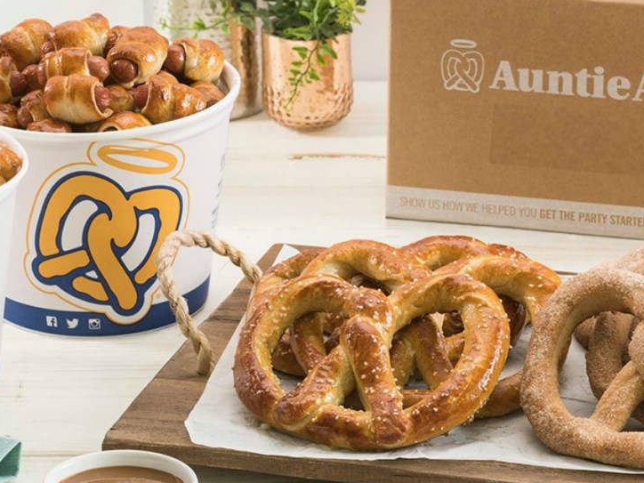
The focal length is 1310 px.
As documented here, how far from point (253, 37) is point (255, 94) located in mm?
91

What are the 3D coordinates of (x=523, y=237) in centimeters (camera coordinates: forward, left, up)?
(149, -23, 1)

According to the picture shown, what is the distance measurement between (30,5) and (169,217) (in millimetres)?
952

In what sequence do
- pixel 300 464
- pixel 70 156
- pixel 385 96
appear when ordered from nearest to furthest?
pixel 300 464, pixel 70 156, pixel 385 96

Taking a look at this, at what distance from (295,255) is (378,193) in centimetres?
43

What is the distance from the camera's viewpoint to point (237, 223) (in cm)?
154

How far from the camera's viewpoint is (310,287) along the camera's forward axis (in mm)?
1073

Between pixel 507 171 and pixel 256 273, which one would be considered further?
pixel 507 171

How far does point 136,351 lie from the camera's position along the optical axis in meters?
1.22

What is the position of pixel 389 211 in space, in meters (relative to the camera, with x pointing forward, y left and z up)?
(1.54, -0.08, 0.04)

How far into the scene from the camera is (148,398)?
1062 mm

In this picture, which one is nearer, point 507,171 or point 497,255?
point 497,255

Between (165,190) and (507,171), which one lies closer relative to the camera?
(165,190)

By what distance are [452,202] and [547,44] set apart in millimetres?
218

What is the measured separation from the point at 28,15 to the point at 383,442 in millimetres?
1311

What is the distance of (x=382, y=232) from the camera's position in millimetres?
1506

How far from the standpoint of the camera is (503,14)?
141 cm

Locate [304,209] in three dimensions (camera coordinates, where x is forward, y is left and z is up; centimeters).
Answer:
(158, 2, 4)

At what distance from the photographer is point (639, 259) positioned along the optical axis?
1.14 m

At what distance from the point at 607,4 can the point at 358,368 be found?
581 mm

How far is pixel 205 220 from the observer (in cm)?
125

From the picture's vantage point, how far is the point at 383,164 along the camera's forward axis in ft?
5.64

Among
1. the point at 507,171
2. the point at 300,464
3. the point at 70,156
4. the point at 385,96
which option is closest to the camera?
the point at 300,464
